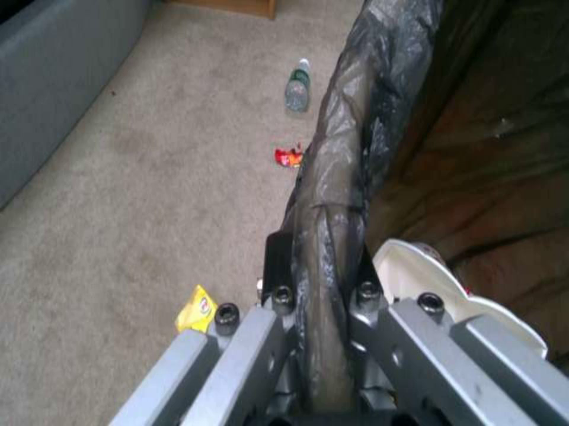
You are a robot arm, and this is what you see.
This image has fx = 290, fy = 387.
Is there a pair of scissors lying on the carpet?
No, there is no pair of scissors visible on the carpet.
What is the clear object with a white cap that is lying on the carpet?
It is a plastic bottle.
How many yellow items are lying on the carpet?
There is one yellow item on the carpet.
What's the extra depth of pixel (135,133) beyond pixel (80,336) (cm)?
25.3 cm.
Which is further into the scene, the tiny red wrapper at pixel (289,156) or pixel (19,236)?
The tiny red wrapper at pixel (289,156).
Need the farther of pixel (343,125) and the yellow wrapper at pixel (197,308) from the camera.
The yellow wrapper at pixel (197,308).
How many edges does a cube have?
Twelve edges
